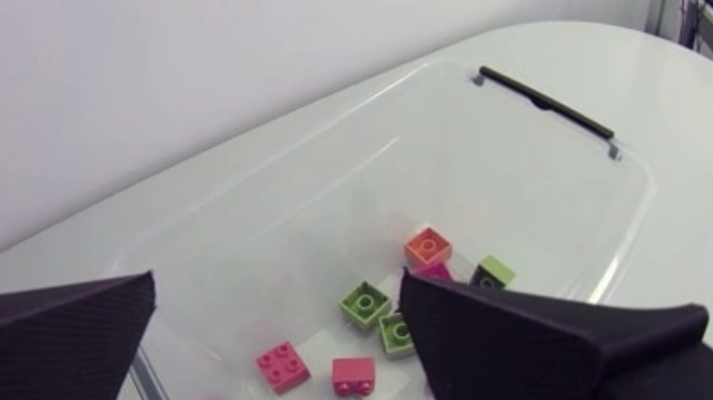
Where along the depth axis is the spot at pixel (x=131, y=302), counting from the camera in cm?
9 cm.
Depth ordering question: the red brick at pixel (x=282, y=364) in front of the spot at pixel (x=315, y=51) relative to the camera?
Yes.
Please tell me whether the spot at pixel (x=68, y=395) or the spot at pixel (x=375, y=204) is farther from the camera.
The spot at pixel (x=375, y=204).
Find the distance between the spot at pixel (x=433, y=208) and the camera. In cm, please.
37 cm.
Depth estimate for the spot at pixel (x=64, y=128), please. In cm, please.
39 cm.
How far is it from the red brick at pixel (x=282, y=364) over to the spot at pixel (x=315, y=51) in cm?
41 cm.
